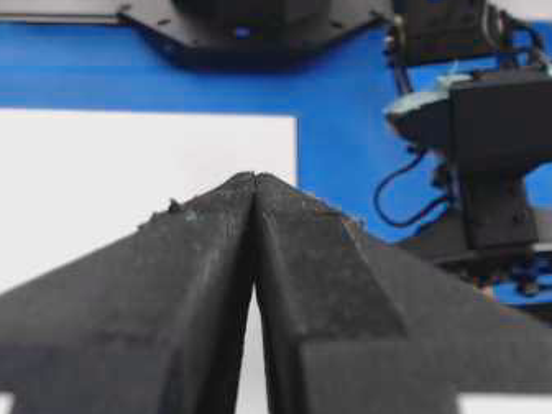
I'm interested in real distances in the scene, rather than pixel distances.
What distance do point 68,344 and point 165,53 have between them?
0.680 meters

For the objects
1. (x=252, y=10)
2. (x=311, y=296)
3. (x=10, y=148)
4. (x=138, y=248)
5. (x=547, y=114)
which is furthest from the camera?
(x=252, y=10)

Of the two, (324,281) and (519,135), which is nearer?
(324,281)

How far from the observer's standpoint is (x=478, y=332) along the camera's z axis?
89 mm

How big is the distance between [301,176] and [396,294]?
542mm

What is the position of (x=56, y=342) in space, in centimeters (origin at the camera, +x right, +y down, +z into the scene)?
(-1.7, 1.1, 8.4)

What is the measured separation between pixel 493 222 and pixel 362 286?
33.1cm

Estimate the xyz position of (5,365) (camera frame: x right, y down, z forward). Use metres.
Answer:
(-0.020, 0.012, 0.080)

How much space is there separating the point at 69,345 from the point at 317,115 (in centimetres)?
61.6

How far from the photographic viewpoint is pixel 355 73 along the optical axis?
73.5cm

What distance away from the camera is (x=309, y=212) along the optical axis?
13.5 cm

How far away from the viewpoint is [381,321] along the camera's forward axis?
9.1 centimetres

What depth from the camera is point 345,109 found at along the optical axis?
699mm

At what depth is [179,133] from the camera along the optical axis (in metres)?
0.669

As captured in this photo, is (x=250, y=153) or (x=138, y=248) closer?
(x=138, y=248)

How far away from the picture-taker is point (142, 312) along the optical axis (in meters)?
0.093

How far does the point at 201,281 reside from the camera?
103 mm

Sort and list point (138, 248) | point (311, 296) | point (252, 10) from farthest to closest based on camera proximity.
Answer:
point (252, 10)
point (138, 248)
point (311, 296)

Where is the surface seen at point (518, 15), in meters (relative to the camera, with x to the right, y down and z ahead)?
(0.183, -0.144, 0.818)

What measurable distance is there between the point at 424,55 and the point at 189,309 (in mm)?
434

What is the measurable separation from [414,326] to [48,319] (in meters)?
0.031

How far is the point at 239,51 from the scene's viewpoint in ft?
2.361

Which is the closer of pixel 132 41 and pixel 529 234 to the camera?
pixel 529 234
